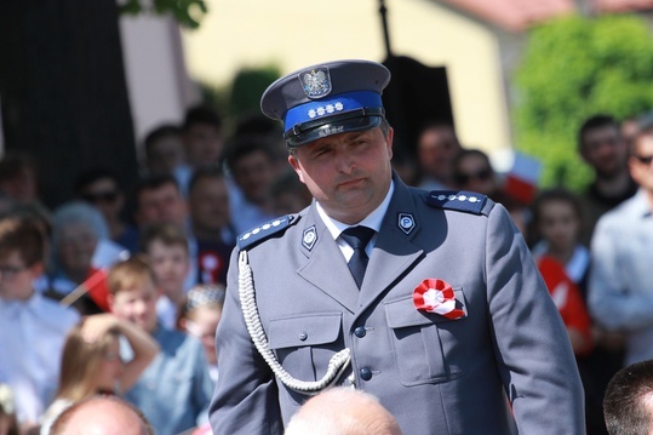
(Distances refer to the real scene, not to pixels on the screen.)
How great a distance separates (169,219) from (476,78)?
42485 mm

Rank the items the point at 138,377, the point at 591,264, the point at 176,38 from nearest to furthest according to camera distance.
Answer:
1. the point at 138,377
2. the point at 591,264
3. the point at 176,38

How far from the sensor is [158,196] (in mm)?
18498

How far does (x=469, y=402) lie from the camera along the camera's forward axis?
29.5ft

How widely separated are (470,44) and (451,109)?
133ft

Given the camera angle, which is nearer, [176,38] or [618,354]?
[618,354]

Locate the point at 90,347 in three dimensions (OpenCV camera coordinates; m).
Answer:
(-0.99, 0.55, 13.85)

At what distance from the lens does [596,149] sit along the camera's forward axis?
67.7 ft

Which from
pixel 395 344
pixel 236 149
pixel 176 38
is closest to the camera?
pixel 395 344

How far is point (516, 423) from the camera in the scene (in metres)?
8.99

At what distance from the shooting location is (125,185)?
2103 cm

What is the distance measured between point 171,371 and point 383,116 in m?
5.72

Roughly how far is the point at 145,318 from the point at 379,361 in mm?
5944

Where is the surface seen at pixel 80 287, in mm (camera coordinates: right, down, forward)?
(-1213, 347, 16236)

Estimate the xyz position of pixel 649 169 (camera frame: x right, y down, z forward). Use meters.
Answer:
(1.61, -0.24, 16.34)

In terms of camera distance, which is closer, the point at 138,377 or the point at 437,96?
the point at 138,377

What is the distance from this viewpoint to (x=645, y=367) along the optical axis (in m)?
9.58

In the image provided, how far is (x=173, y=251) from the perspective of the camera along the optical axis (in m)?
16.4

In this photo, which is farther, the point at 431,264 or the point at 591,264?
the point at 591,264

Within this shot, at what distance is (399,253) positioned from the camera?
9.22 meters

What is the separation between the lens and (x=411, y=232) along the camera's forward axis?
9295mm

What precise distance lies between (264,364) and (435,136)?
36.4 ft

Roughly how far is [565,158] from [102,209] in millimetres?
27086
